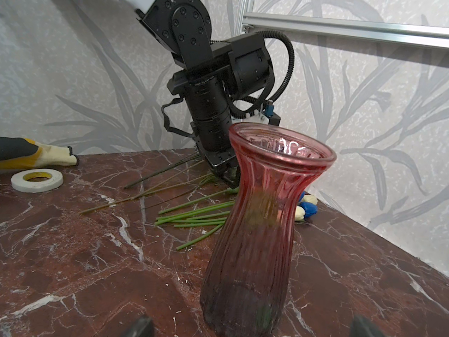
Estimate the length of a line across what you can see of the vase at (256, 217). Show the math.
Real size ≈ 22.8 cm
Opposite edges: (216, 332), (287, 129)
Apparent size = sqrt((287 - 216)^2 + (332 - 129)^2) = 215 px
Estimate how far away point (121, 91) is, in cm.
65.6
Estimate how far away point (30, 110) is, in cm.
54.8
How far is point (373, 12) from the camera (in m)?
0.543
